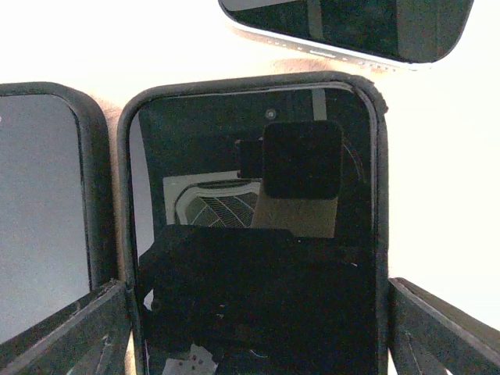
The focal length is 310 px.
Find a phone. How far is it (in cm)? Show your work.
Location: (370, 33)
Edge pixels: (246, 35), (460, 35)
Apparent size = 460 - 246 = 214 px
Real size ≈ 6.0 cm
Distance from the camera = focal length · real size / apparent size = 310 · 6.0 / 214 = 8.7 cm
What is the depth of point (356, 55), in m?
0.086
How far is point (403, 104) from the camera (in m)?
0.092
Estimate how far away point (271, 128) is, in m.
0.086
